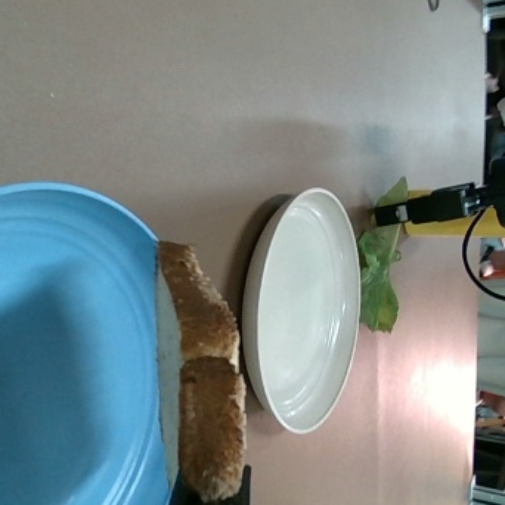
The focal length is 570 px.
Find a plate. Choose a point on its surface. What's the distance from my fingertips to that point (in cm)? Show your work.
Where the fingertips would meet: pixel (215, 498), depth ≈ 16.4 cm
Plate: pixel (303, 279), depth ≈ 50.3 cm
Forward = object depth − fingertip depth = 50.3 − 16.4 = 33.9 cm
Right of the fingertips ≈ 5.6 cm
Down from the fingertips ≈ -6.5 cm
Total distance = √(forward² + right² + down²) = √(33.9² + 5.6² + (-6.5)²) = 35.0 cm
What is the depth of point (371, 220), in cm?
66.6
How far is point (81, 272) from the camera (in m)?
0.276
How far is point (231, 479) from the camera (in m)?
0.137
